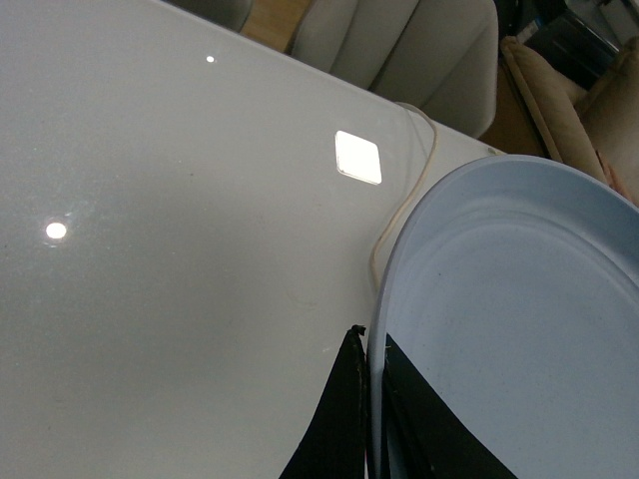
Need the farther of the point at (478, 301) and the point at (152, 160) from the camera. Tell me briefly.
The point at (152, 160) is the farther one.

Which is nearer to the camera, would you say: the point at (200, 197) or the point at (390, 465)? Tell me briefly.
The point at (390, 465) is in front.

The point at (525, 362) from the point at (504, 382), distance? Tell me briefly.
Around 0.014 m, point to point.

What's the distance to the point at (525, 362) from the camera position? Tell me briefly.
About 0.136 m from the camera.

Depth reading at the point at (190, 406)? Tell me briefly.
Looks like 0.322 m.

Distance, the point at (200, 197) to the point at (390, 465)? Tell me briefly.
0.378 m

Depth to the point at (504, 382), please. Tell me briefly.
Somewhere near 0.129 m.

